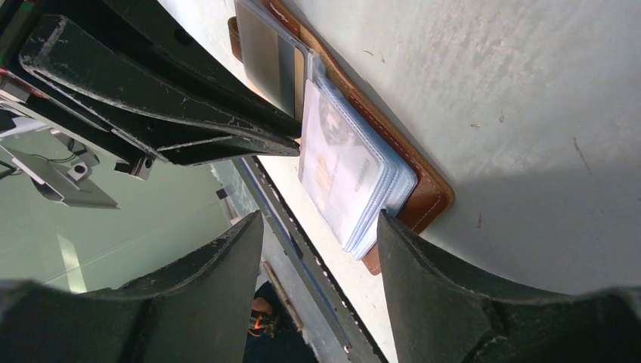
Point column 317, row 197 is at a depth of 20 centimeters.
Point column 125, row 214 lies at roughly 157 centimeters from the camera.
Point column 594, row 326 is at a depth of 4 centimeters.
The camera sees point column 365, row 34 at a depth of 12 centimeters.
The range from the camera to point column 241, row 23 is 18 centimeters.
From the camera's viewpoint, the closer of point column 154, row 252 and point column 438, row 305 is point column 438, row 305.
